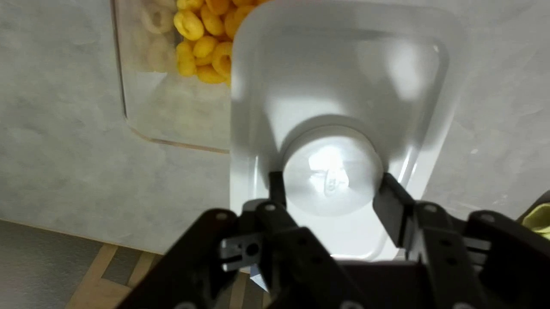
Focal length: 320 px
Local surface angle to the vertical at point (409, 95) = 87 degrees
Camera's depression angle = 56 degrees
